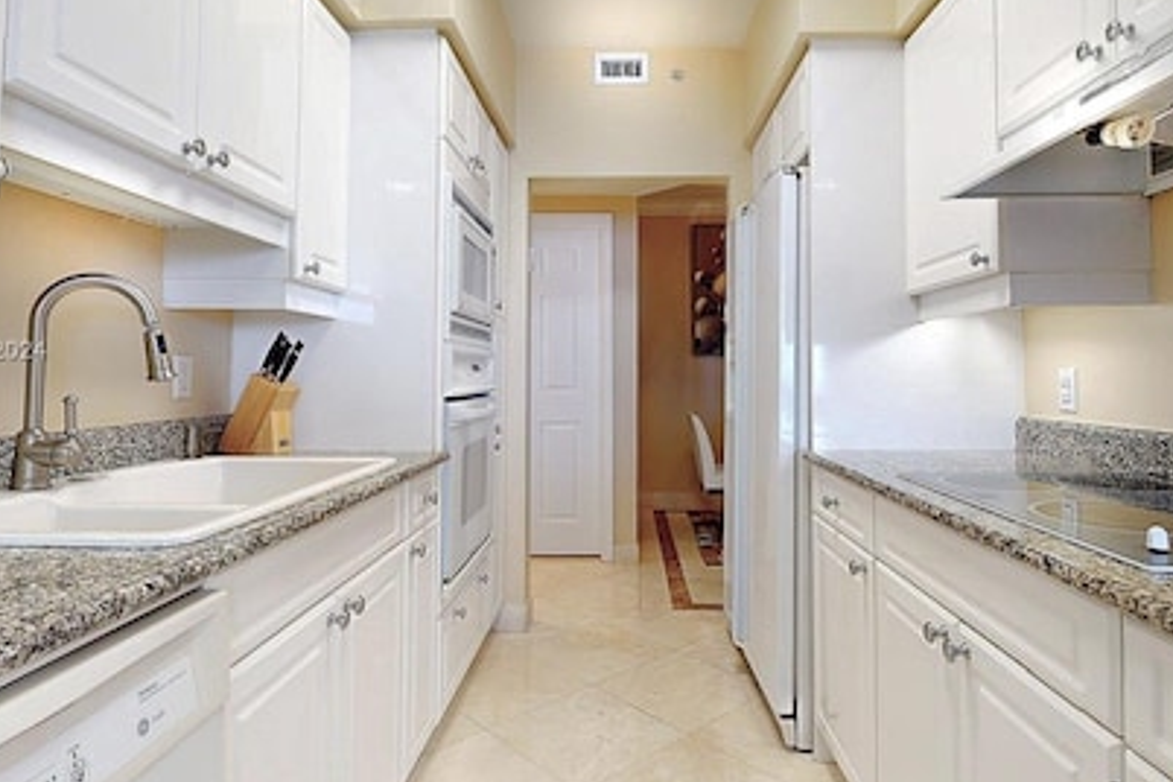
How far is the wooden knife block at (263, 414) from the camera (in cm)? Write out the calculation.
Edge pixels: (257, 374), (257, 454)
Actual size ≈ 21.7 cm
Size in pixels = 454 - 374 = 80 px
Focal length ≈ 740 px
Depth = focal length · actual size / size in pixels = 740 · 21.7 / 80 = 200.7 cm
